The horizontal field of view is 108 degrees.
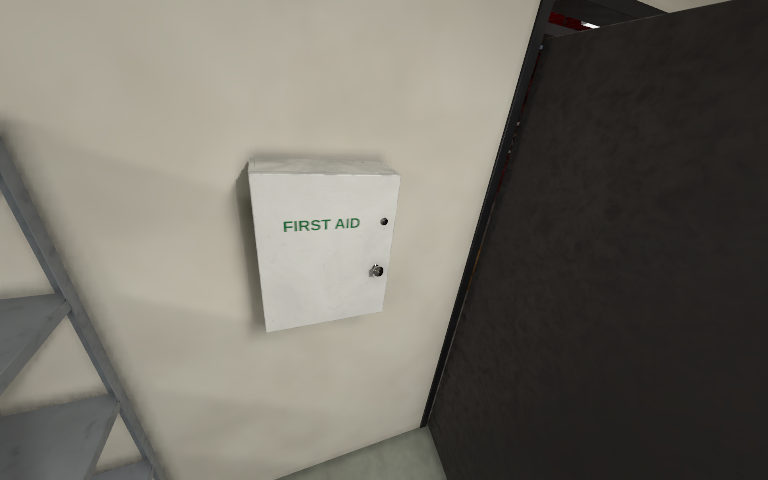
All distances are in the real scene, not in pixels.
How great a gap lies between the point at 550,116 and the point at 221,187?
941 millimetres

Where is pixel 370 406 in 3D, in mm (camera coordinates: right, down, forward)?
(-69, 849, 1433)

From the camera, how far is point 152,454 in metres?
1.009

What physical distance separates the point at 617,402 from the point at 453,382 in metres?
0.855

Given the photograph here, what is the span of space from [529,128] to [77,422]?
1.575 m

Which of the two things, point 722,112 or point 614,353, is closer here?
point 722,112

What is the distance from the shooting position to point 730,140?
47.3cm

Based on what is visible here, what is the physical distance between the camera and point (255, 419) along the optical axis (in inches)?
46.03

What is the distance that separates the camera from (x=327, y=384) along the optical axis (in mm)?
1232

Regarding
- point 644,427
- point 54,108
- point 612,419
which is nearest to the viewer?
point 54,108

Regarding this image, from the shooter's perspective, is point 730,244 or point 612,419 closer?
point 730,244

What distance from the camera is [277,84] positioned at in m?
0.662

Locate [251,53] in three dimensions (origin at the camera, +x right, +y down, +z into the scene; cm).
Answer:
(-29.2, -41.1, 61.9)

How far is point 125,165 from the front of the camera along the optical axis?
63.0 centimetres

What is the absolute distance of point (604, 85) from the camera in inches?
26.55

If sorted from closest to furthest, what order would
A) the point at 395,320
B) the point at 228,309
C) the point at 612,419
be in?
the point at 612,419 → the point at 228,309 → the point at 395,320

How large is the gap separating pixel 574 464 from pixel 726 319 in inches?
21.88

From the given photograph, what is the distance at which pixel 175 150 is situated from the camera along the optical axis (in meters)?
0.650

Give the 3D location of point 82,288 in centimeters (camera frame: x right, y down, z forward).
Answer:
(-76.5, 12.3, 71.3)

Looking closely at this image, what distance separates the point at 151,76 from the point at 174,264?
1.492 ft

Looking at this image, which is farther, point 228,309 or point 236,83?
point 228,309

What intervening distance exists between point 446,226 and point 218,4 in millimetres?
862

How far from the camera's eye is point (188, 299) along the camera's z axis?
82.6 cm
